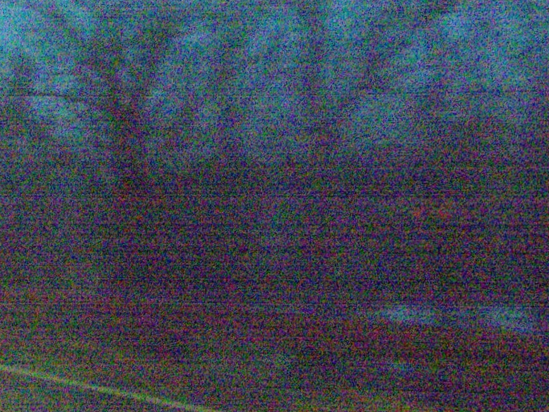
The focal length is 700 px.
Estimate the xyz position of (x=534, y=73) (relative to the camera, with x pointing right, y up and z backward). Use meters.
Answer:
(12.56, 6.46, -39.17)

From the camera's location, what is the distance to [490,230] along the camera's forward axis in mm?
32358

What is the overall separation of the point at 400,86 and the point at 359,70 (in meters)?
8.83

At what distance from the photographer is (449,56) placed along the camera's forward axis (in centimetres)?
3534

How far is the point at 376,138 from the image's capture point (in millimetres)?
34512

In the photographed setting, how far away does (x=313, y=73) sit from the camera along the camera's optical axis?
112 ft

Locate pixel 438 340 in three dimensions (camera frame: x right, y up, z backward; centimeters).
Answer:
(712, -593, -3443)

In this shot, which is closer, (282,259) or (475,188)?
(475,188)

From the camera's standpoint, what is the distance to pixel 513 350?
39.4 meters

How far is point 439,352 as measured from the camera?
113ft

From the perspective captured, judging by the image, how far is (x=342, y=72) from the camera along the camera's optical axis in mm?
42228

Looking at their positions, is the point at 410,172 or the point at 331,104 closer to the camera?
the point at 410,172

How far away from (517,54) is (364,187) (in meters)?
12.4

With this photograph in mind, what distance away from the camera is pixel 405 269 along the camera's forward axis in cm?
4571

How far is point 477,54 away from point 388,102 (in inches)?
308

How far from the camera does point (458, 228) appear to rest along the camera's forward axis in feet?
122

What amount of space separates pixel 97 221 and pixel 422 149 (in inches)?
672

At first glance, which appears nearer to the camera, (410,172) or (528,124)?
(410,172)

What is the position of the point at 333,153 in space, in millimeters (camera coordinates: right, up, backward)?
(2565, 2374, -34609)

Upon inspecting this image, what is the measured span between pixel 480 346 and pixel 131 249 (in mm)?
15994

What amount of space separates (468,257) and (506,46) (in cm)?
1299

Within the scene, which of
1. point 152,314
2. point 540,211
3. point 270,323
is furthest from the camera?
point 270,323

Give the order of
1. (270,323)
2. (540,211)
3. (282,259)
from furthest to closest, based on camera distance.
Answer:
(282,259) > (270,323) > (540,211)
